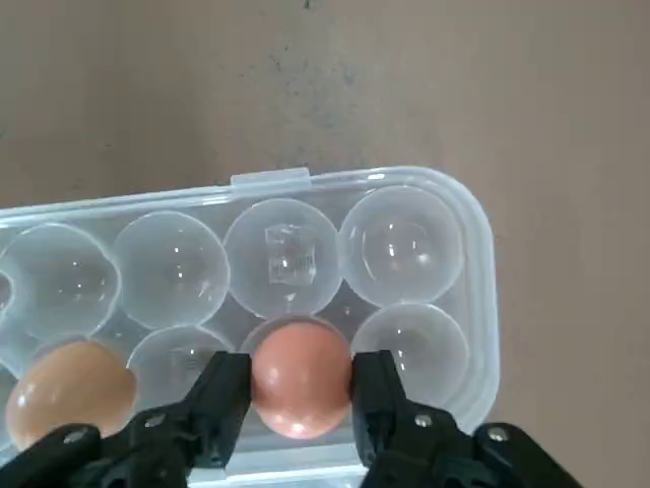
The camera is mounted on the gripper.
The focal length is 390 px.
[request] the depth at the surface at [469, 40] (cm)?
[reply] 17.7 centimeters
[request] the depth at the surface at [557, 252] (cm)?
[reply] 18.4 centimeters
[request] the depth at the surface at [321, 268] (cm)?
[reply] 16.7 centimeters
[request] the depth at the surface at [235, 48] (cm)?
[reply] 18.0 centimeters
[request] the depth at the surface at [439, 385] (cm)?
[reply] 16.7 centimeters
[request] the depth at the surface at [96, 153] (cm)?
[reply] 18.5 centimeters
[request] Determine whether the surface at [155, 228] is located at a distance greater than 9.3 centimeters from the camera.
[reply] Yes
